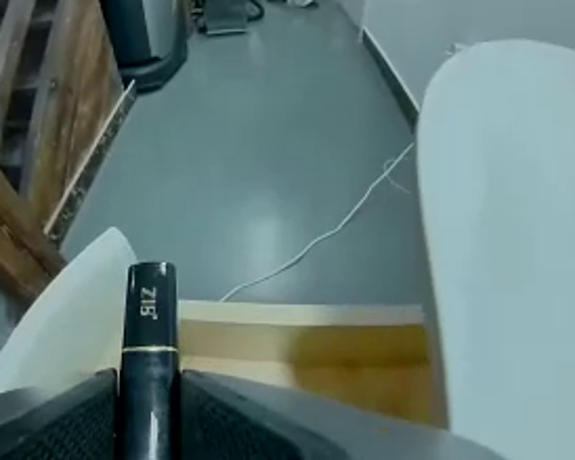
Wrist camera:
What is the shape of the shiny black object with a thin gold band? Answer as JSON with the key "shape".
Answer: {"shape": "cylinder"}
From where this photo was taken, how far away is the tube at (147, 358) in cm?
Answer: 10.1
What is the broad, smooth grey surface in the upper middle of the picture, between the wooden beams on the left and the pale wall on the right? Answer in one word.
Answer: Floor
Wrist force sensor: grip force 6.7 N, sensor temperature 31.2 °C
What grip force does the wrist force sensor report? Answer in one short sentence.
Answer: The reported grip force is 6.7 N.
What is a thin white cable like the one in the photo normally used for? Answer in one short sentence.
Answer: It is normally used to carry electrical power or signals.
